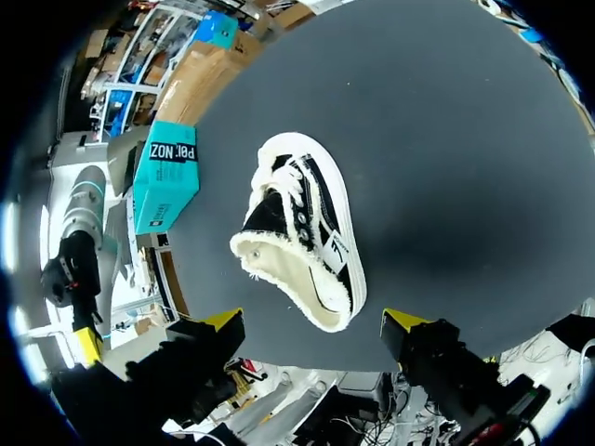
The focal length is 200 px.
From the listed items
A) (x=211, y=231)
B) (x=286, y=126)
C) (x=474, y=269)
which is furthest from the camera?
(x=211, y=231)

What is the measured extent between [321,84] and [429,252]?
0.286m

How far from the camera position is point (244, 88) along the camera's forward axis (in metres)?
0.330

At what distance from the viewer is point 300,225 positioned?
17.9 cm

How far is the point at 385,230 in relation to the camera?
22.0 centimetres

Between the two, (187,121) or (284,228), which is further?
(187,121)

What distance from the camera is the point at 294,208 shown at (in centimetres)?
18.1

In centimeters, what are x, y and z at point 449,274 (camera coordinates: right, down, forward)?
(16.2, 4.4, 18.1)

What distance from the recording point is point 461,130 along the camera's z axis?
5.93 inches

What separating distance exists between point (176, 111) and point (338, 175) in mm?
890

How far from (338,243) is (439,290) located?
137 millimetres

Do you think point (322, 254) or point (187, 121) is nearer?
point (322, 254)

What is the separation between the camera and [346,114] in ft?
0.741

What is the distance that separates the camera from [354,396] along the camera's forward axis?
0.781m

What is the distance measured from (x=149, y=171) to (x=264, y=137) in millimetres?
300

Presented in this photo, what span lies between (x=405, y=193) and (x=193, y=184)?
1.574ft

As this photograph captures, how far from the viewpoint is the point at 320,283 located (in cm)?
21.2

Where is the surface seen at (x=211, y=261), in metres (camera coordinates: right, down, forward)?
(-0.243, 0.063, 0.439)

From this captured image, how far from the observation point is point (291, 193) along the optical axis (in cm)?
18.7

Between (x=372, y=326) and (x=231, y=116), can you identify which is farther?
(x=231, y=116)

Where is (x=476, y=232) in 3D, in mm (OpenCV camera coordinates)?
(187, -4, 159)

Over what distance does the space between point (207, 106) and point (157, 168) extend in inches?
9.53

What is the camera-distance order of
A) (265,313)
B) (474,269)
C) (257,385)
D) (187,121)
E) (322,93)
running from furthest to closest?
1. (257,385)
2. (187,121)
3. (265,313)
4. (322,93)
5. (474,269)
